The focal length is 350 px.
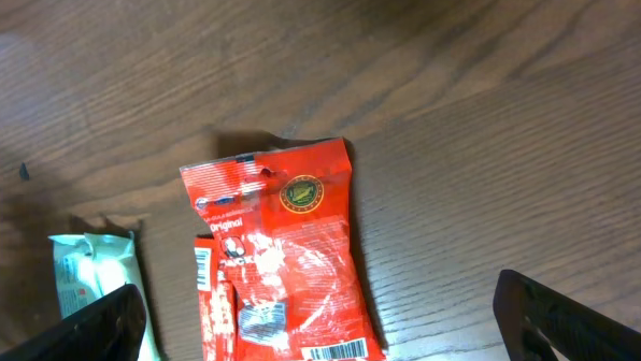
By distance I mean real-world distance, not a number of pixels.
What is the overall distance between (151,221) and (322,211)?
156 mm

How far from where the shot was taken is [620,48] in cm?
20.9

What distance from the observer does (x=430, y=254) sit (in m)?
0.242

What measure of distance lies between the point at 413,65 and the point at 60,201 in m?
0.318

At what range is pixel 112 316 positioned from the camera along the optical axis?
3.15 inches

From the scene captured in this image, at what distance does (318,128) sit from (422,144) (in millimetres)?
72

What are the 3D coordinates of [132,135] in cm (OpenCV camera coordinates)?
(-15.5, -3.7, 28.2)

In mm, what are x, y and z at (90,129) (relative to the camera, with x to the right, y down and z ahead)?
(-196, -44, 289)

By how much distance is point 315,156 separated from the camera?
241 millimetres

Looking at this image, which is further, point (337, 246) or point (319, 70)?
point (319, 70)

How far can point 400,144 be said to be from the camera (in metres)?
0.240

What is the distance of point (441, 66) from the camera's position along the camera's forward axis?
0.754 feet

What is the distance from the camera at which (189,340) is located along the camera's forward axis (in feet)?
0.948

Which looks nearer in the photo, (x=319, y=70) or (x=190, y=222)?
(x=319, y=70)

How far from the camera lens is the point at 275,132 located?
0.257 meters

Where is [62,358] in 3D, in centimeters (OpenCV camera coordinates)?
(-5.0, 3.4, 6.5)

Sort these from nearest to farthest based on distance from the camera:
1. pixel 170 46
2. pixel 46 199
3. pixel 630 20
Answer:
pixel 630 20, pixel 170 46, pixel 46 199

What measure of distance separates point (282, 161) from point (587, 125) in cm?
19.2

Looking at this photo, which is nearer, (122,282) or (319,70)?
(319,70)

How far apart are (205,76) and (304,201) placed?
0.127 m

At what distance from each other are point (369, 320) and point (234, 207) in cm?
11.8

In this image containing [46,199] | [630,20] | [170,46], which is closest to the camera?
[630,20]

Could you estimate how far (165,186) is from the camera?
0.280 metres
